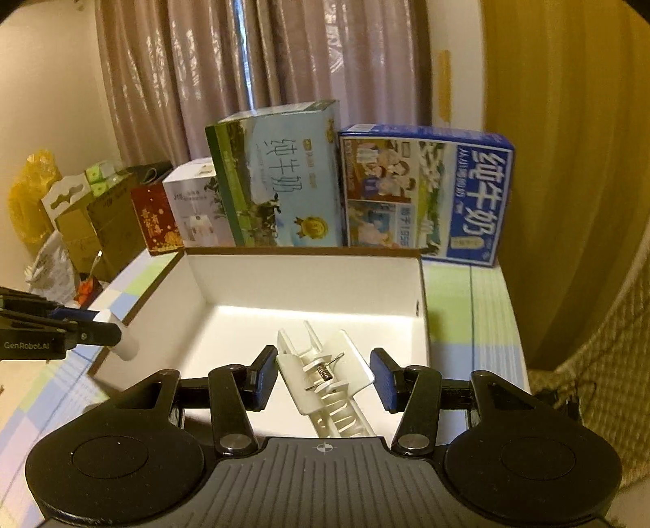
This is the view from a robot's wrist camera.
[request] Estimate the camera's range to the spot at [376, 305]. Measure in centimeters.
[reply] 42.0 cm.
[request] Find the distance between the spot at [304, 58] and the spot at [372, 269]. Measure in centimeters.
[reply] 118.7 cm.
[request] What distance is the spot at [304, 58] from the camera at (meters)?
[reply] 1.070 m.
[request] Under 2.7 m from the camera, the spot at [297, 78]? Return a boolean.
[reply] True
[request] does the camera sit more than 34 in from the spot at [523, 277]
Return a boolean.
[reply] False
